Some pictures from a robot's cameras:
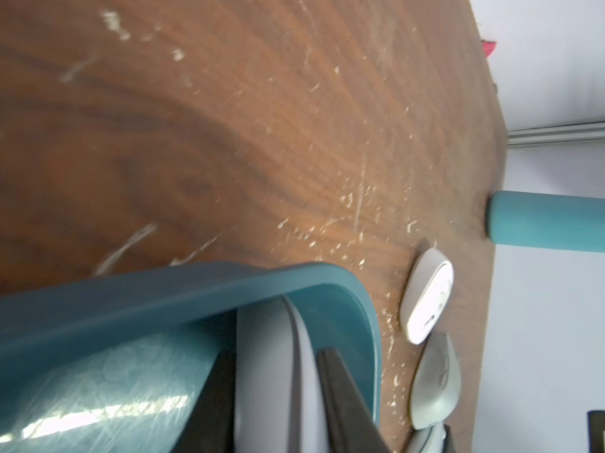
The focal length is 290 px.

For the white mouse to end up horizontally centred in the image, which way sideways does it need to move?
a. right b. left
b. left
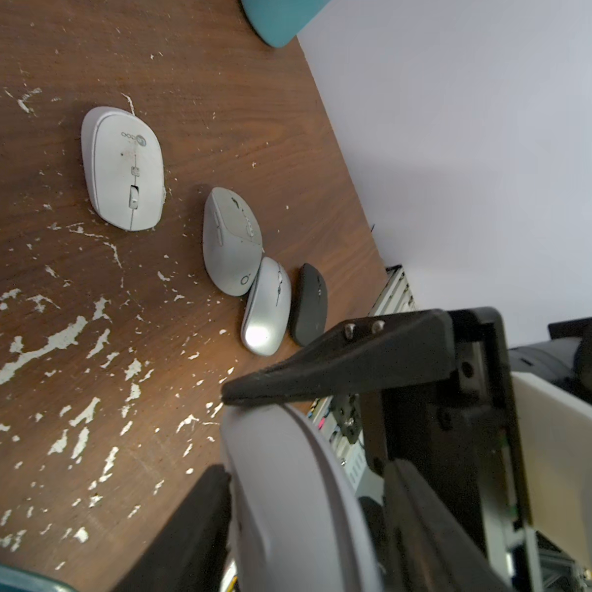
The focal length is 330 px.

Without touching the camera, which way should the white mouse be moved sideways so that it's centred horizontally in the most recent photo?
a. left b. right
b. right
